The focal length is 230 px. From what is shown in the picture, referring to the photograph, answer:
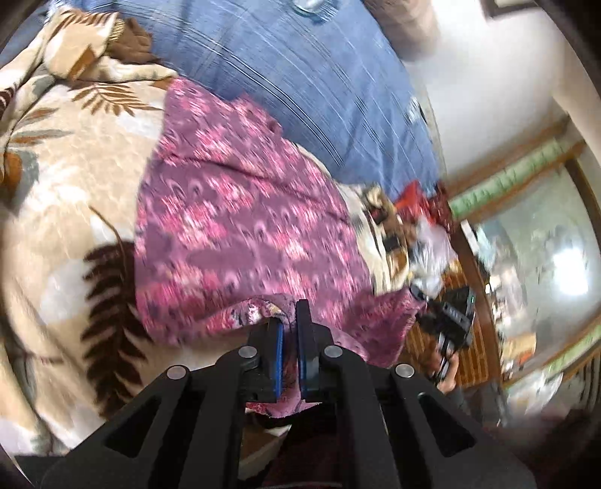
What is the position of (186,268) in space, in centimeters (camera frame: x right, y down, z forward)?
(-8.5, 1.8, 17.7)

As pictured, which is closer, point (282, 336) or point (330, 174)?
point (282, 336)

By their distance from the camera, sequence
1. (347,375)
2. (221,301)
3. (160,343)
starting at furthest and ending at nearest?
(221,301) > (160,343) > (347,375)

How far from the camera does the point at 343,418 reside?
0.050 m

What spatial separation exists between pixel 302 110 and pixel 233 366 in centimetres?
50.5

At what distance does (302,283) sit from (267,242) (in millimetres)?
66

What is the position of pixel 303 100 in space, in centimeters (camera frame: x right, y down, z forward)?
(2.8, -31.1, 42.7)

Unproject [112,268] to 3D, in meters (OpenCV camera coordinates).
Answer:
(-0.132, 0.016, 0.133)

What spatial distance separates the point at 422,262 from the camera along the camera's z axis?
29.92 inches

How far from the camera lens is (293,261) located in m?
0.288

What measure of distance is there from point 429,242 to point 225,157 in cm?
80.7

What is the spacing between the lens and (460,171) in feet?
4.540

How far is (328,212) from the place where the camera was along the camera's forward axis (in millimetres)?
414

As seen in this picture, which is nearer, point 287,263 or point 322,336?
point 322,336

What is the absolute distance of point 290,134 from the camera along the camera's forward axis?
483 millimetres

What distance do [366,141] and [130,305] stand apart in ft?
2.211

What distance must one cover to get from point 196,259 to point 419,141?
92.1cm

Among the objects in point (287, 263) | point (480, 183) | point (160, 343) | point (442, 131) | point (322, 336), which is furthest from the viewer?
point (480, 183)

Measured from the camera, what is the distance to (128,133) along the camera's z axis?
184 mm

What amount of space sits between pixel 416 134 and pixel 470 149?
97.3cm

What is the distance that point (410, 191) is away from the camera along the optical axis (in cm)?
92.5

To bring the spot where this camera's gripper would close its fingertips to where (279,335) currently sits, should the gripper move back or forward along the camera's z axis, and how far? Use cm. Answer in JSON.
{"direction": "back", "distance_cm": 3.8}

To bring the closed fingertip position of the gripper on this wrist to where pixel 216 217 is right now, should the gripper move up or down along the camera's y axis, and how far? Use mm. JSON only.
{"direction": "up", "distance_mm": 64}

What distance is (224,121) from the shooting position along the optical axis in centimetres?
28.8

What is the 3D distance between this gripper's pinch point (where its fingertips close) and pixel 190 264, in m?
0.100

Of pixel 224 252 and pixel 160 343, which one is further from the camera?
pixel 224 252

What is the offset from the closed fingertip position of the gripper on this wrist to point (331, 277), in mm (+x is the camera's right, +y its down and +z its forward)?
(59, 10, 198)
